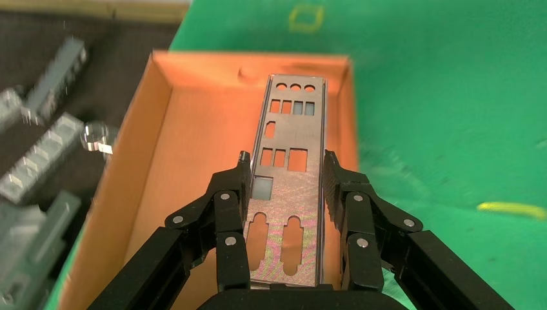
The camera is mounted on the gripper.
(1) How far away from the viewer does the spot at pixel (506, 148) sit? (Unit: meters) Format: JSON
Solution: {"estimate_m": 0.255}
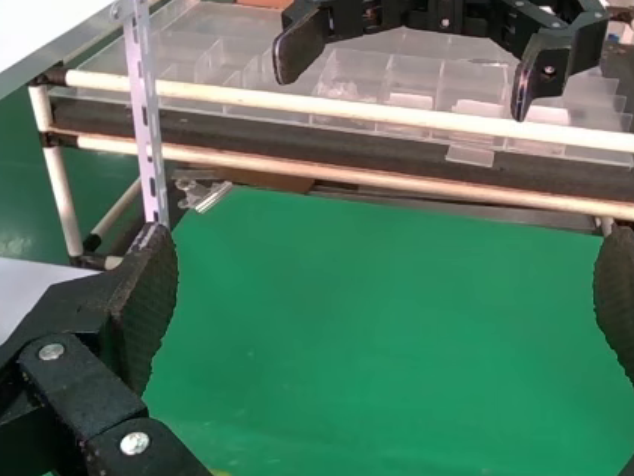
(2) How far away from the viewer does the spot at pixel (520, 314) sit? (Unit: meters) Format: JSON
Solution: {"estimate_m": 0.694}
